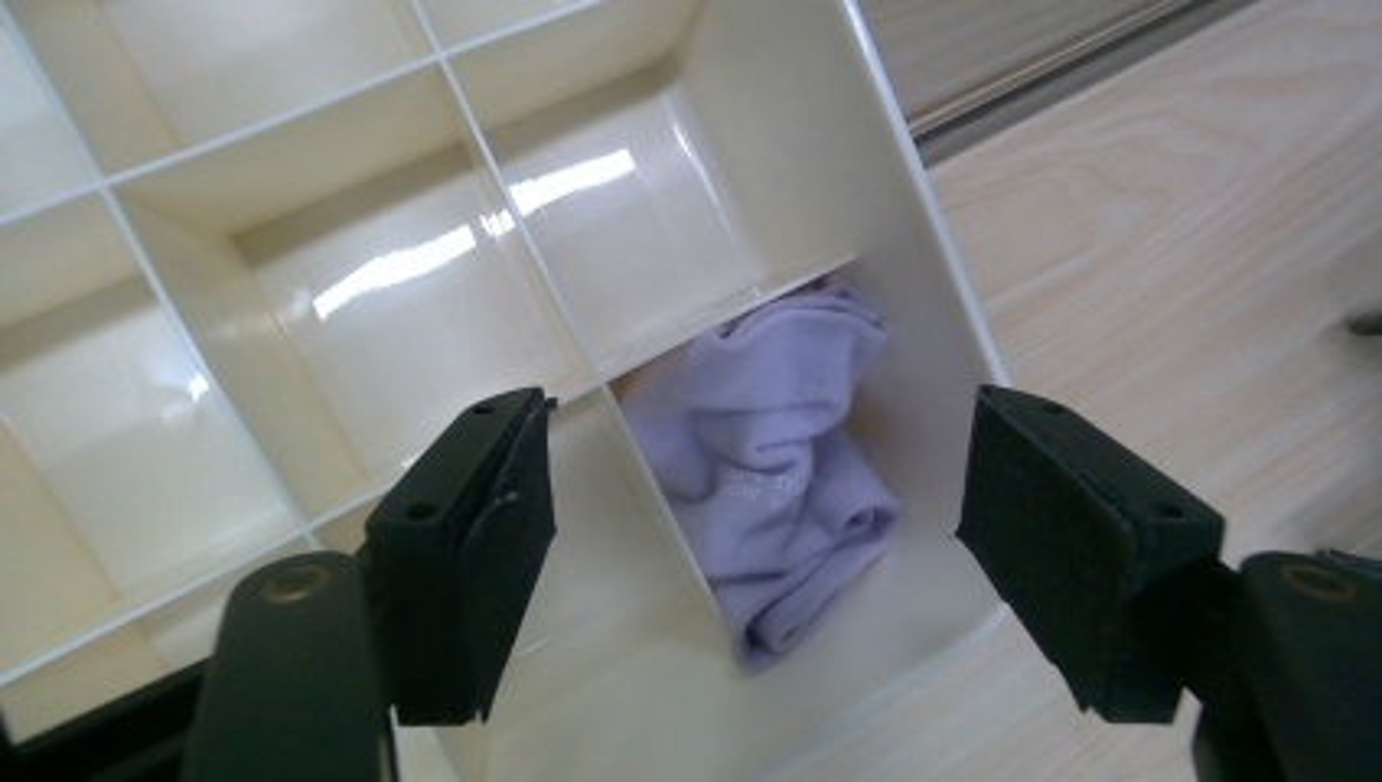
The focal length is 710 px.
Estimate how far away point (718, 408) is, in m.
0.15
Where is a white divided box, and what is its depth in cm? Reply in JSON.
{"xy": [405, 294], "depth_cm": 16.7}
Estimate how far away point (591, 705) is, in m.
0.16
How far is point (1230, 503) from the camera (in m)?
0.23
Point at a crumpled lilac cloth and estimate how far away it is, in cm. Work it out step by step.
Pixel: (767, 474)
Edges: (730, 323), (852, 579)
Span in pixels = sqrt((852 - 730)^2 + (579 - 323)^2) = 284 px
Physical span ≈ 5.9 cm
Distance from the camera = focal length * physical span / span in pixels = 710 * 5.9 / 284 = 14.8 cm
